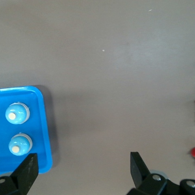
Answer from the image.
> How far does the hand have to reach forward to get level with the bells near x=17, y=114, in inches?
Looks like 10.8 inches.
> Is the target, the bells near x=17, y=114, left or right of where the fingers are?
The answer is left.
